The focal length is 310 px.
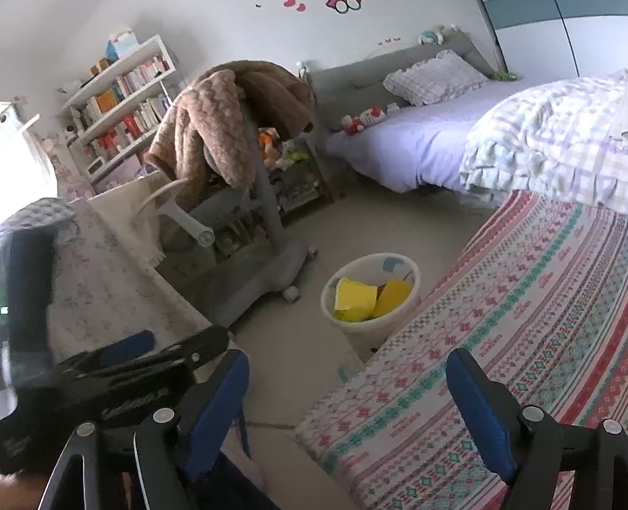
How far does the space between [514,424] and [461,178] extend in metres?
0.75

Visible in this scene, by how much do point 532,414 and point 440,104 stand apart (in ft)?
5.60

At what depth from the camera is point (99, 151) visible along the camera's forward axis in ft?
4.57

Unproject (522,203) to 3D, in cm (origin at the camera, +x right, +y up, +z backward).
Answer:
(38.8, 10.5, -47.2)

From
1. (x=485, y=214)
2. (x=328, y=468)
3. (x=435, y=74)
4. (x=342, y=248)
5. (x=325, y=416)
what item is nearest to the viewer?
(x=328, y=468)

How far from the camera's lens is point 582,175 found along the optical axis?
13.64 inches

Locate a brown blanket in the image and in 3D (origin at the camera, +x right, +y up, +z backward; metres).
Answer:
(232, 121), at (-0.259, 0.410, -0.857)

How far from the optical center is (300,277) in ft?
4.10

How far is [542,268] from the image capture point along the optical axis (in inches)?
13.29

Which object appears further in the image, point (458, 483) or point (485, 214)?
point (485, 214)

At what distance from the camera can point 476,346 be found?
300 mm

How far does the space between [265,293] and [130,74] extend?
1533 millimetres

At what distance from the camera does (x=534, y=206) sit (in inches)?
17.63

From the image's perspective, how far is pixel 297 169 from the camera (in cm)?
178.6

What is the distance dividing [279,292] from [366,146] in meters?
0.76

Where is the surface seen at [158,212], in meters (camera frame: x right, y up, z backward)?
(-0.486, 0.136, -0.857)

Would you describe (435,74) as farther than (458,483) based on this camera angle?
Yes

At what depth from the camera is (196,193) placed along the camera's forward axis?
95.9cm
